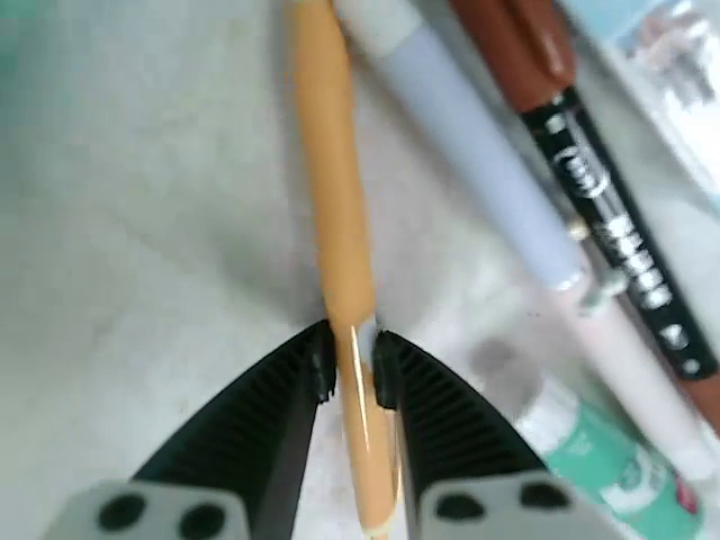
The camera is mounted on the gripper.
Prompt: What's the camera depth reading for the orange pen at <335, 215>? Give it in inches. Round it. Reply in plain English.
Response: Along the camera's viewing axis, the orange pen at <335, 215> is 4 inches out.

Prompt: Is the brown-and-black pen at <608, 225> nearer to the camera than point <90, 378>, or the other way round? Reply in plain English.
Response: Of the brown-and-black pen at <608, 225> and point <90, 378>, the one nearer the lens is the brown-and-black pen at <608, 225>.

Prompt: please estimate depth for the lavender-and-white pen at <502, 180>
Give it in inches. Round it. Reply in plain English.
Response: Looking through the camera, the lavender-and-white pen at <502, 180> is about 4 inches away.

